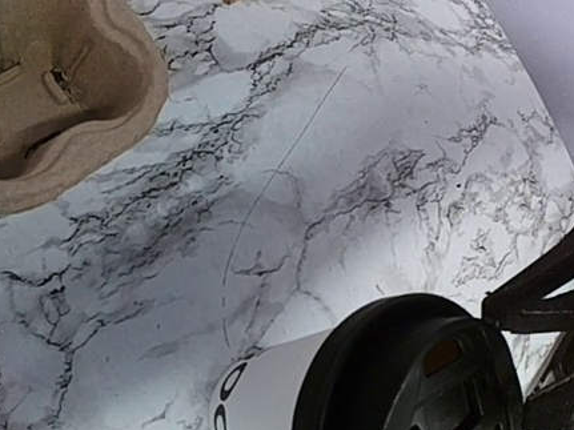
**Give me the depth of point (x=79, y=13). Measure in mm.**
around 172 mm

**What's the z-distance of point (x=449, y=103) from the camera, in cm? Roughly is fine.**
around 37 cm

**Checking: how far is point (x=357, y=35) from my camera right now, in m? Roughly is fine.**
around 0.33 m

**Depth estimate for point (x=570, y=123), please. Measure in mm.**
around 535 mm

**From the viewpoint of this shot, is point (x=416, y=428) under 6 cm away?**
no

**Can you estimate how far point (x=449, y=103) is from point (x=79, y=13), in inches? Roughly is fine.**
around 12 in

